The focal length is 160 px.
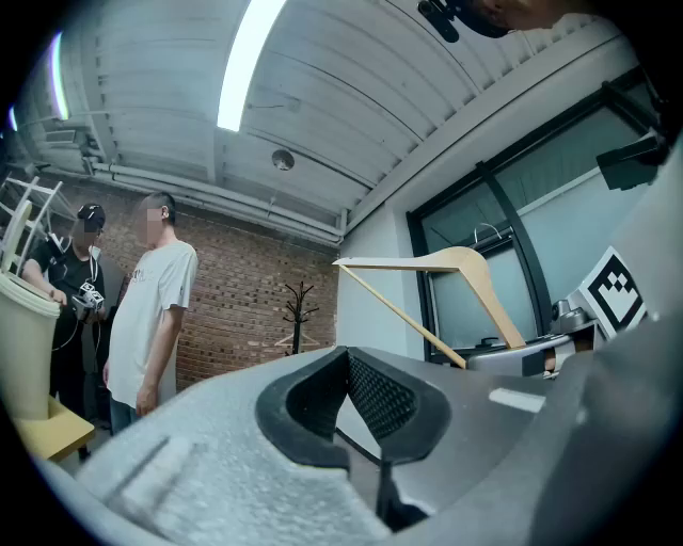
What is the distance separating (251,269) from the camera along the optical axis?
5.404 ft

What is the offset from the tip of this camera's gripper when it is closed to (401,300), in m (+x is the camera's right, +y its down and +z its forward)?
(0.456, 0.178, 1.142)

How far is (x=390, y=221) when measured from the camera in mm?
1552

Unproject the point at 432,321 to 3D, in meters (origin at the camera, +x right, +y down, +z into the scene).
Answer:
(0.741, 0.420, 1.224)

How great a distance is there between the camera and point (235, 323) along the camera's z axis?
1.407 m

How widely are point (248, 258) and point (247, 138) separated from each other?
1.243 m

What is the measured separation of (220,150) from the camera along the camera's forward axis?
1113 mm

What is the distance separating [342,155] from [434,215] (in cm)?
112.9

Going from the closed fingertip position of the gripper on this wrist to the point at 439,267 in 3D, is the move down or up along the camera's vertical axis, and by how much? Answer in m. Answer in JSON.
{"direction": "up", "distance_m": 0.060}

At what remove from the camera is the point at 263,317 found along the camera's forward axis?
1.580 m

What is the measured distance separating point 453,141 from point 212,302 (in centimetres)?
258.3

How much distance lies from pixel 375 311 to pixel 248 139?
2064 mm

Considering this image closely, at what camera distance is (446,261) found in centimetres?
22.3

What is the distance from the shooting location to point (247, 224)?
1740mm

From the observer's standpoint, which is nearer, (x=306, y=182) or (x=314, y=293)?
(x=306, y=182)

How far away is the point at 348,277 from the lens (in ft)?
6.710

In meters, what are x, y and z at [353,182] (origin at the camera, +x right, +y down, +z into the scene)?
(0.105, -1.000, 1.673)

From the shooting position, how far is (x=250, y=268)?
164.4cm

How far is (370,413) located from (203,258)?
1998 millimetres

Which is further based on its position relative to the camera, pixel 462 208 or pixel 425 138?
pixel 462 208

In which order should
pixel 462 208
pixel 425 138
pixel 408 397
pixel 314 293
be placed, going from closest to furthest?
pixel 408 397, pixel 425 138, pixel 462 208, pixel 314 293

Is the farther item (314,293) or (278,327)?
(314,293)

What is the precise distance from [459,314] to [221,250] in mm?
2370

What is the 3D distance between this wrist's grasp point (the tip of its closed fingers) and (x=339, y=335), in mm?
1936

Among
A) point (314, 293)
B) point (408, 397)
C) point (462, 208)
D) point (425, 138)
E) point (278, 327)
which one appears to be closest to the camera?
point (408, 397)

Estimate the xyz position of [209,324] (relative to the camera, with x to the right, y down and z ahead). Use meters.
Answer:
(-1.313, 0.519, 1.262)

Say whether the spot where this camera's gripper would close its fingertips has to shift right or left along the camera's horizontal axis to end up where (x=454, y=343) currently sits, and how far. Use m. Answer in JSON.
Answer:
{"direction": "right", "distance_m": 0.865}
